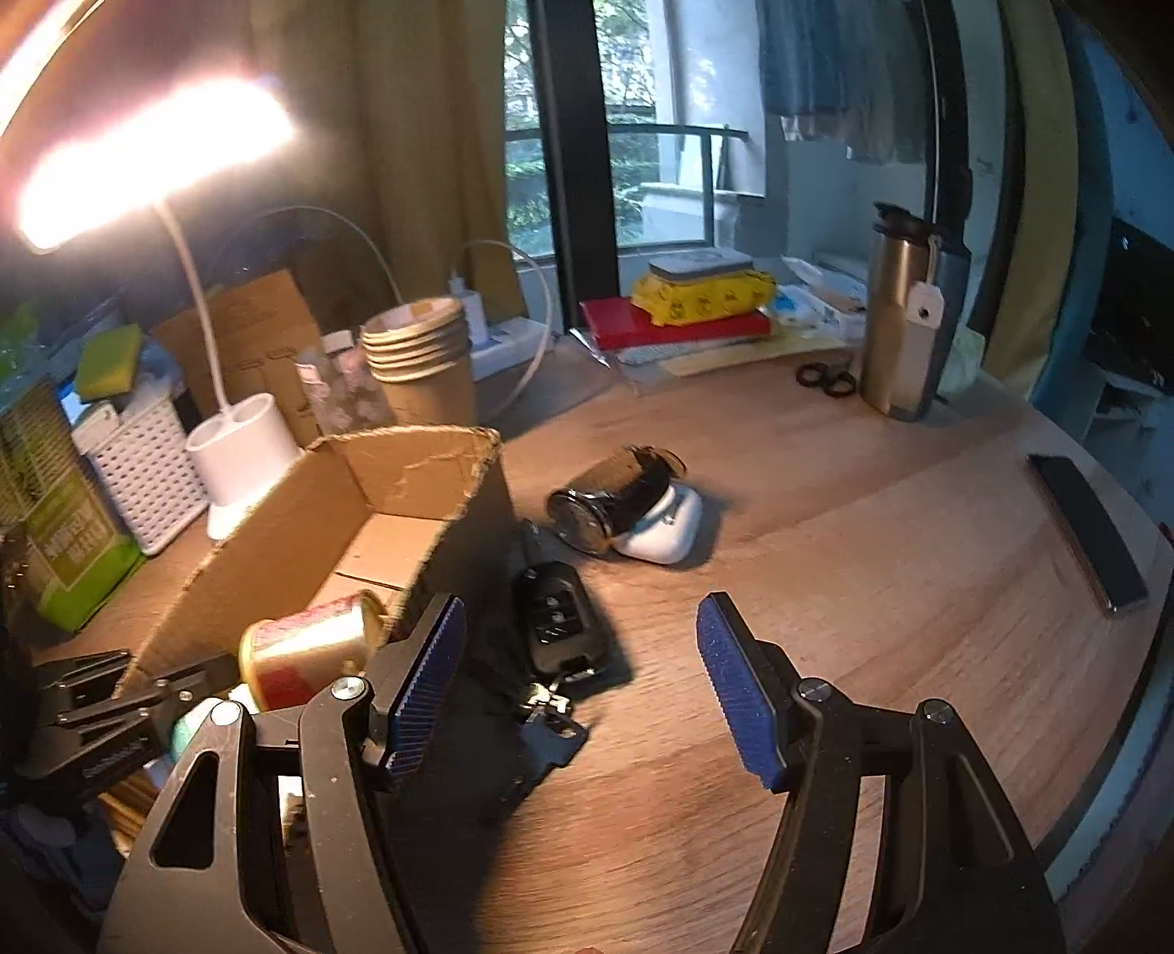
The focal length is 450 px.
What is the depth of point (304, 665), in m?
0.141
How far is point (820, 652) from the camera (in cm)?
18.1
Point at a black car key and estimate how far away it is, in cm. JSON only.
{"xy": [569, 641], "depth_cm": 18.9}
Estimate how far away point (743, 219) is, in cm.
182.5
